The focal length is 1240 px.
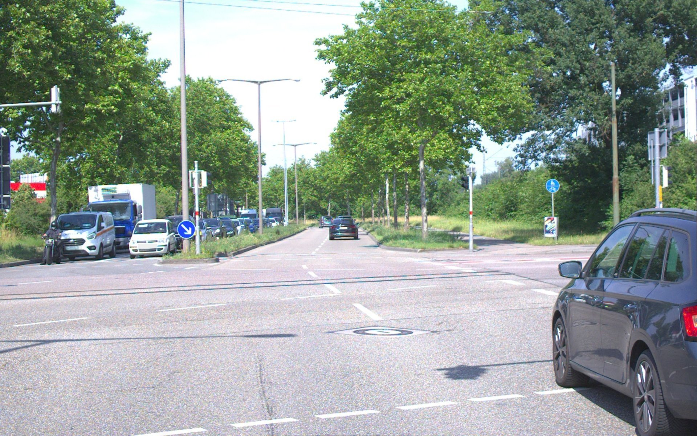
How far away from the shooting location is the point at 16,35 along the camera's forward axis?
4417 cm

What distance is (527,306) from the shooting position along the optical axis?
18.7m

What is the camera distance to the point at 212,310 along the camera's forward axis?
1842 centimetres

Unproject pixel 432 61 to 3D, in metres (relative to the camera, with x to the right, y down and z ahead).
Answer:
(3.85, -6.75, 55.49)

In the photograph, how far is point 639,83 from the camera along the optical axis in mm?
63794

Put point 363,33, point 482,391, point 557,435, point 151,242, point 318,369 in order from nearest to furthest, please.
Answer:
point 557,435 < point 482,391 < point 318,369 < point 151,242 < point 363,33

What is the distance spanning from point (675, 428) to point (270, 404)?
10.9ft

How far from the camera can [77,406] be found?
9468 millimetres

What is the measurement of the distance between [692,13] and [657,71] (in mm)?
4138

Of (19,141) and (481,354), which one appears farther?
(19,141)

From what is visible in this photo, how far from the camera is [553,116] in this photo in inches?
2432

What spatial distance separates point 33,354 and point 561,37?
173 feet

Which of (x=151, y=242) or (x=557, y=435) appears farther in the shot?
(x=151, y=242)

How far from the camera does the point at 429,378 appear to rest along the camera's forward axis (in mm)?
10872

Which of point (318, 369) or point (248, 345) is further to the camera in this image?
point (248, 345)

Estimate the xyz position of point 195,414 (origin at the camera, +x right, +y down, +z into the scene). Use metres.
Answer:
(-1.09, 1.44, 8.97)

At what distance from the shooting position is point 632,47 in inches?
2366

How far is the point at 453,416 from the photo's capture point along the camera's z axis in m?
8.86

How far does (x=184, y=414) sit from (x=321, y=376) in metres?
2.25

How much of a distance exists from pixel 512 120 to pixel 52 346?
4337 centimetres

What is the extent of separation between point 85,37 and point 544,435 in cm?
4296

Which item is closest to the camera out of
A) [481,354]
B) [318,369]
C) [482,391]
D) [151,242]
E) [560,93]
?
[482,391]

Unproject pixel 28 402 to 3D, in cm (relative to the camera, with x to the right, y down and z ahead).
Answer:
(-247, 146, 968)
